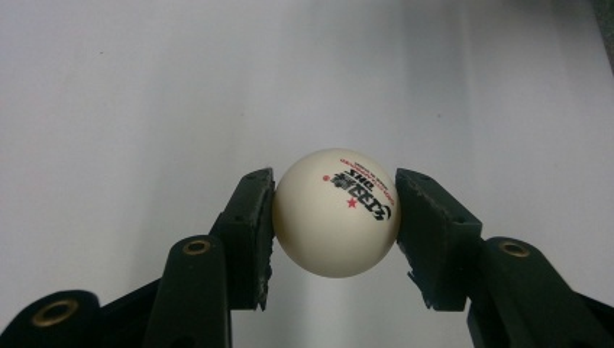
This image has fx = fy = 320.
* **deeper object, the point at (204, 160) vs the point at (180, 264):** point at (204, 160)
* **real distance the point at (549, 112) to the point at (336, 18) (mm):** 168
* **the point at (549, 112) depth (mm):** 214
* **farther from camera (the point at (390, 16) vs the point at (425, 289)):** point at (390, 16)
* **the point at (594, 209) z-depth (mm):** 193
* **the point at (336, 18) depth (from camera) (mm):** 248
